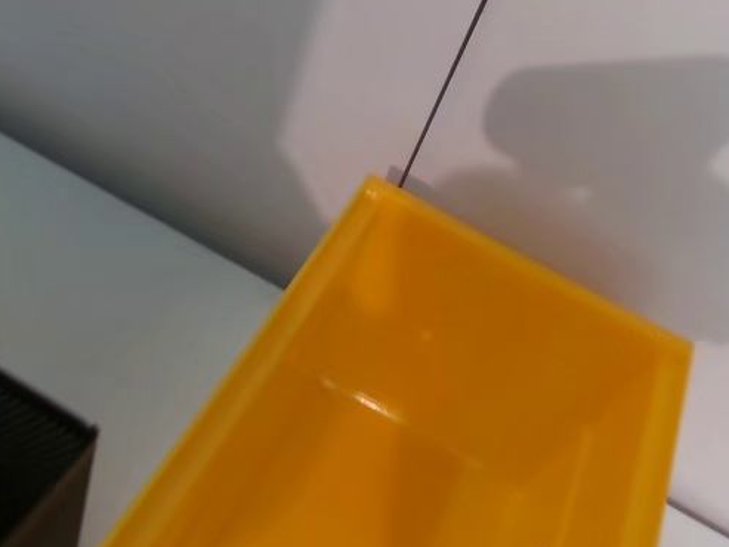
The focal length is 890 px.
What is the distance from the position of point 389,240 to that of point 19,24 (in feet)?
0.723

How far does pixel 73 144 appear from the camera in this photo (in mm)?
474

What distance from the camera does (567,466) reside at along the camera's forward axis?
376 mm

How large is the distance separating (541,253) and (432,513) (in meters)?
0.126

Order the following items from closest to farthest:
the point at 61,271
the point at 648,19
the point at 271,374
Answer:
1. the point at 271,374
2. the point at 648,19
3. the point at 61,271

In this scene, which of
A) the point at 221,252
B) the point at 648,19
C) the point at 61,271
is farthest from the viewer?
the point at 221,252

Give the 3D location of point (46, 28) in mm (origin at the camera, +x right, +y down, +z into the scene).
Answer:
(-152, -117, 428)

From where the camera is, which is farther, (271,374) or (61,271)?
(61,271)

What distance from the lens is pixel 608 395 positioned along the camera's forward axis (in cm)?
36.6

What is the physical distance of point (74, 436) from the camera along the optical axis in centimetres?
26.0

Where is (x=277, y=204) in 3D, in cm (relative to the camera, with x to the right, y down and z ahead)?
(-4.4, -3.5, 45.2)

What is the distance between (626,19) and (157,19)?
0.662 ft

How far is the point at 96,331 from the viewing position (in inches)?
16.14

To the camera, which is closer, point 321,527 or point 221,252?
point 321,527

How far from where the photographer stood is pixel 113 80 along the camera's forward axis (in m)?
0.434

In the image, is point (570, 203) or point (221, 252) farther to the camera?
point (221, 252)

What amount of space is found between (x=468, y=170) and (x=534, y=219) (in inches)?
1.44

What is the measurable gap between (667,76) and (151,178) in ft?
0.861

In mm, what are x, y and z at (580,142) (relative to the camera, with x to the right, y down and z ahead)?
(87, -53, 365)

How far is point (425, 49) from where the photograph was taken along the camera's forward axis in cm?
36.4

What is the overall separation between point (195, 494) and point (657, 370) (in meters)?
0.182

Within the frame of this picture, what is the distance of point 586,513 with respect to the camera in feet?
1.094

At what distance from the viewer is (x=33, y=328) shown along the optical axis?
40.1 centimetres
